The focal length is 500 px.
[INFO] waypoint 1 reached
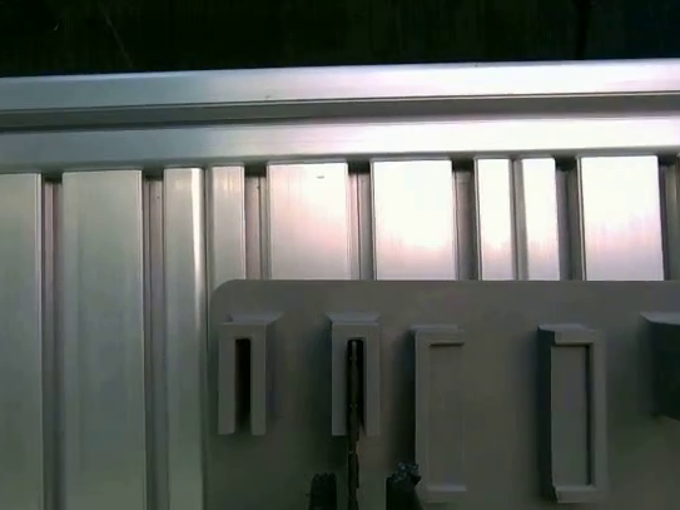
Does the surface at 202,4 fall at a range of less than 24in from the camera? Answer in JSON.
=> {"answer": false}
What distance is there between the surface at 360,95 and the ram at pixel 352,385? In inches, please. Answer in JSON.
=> {"answer_in": 4.2}
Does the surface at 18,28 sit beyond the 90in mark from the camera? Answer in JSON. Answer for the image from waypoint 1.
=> {"answer": false}
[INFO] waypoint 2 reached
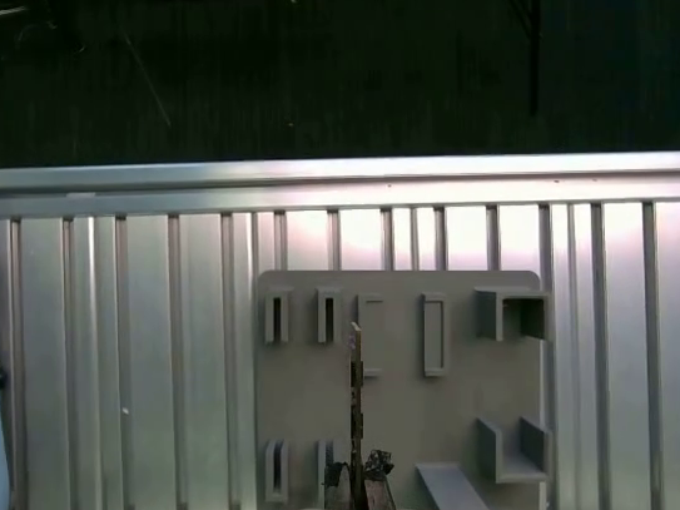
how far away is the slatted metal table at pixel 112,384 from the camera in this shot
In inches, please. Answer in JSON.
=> {"answer_in": 14.1}
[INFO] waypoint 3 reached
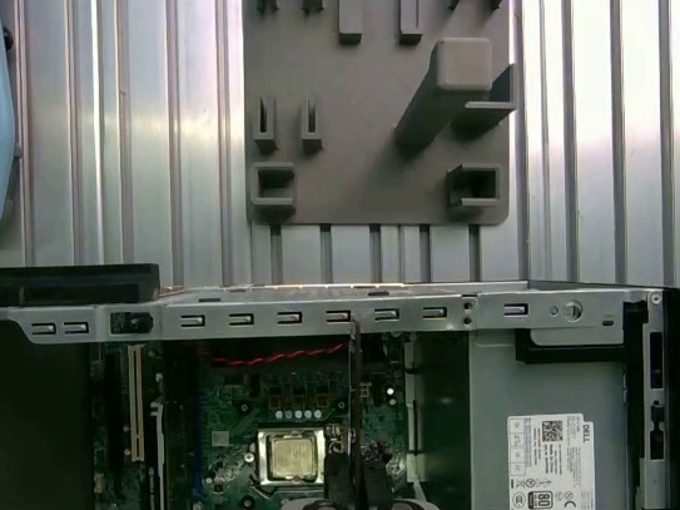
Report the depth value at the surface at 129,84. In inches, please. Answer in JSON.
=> {"answer_in": 15.4}
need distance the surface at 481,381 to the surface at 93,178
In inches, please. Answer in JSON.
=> {"answer_in": 12.8}
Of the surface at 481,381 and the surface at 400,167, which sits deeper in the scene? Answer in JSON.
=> {"answer": "surface at 400,167"}
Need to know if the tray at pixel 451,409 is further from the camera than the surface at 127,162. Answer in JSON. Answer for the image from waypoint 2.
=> {"answer": false}
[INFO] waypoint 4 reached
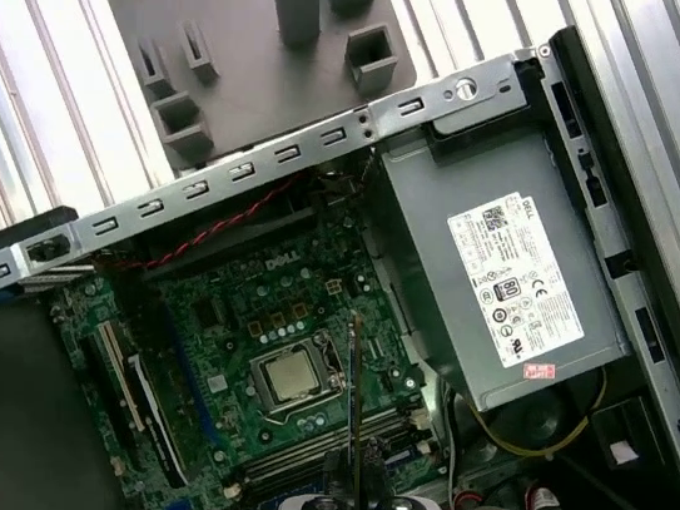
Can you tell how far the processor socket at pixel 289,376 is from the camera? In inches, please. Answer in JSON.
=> {"answer_in": 14.6}
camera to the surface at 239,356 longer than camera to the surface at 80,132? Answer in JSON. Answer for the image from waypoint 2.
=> {"answer": false}
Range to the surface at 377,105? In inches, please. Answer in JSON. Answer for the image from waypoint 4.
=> {"answer_in": 8.9}
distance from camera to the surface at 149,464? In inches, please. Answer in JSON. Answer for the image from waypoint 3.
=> {"answer_in": 11.9}
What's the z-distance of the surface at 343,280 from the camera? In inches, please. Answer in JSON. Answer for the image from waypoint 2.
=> {"answer_in": 14.3}
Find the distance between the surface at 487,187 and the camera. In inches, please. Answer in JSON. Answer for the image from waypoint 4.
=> {"answer_in": 9.5}
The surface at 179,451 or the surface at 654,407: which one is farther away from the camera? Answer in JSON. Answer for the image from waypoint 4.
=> {"answer": "surface at 179,451"}
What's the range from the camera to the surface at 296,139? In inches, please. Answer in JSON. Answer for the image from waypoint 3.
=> {"answer_in": 15.4}
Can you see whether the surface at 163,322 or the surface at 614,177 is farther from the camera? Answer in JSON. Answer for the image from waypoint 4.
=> {"answer": "surface at 163,322"}
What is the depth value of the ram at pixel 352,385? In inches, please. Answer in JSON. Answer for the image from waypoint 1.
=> {"answer_in": 6.4}
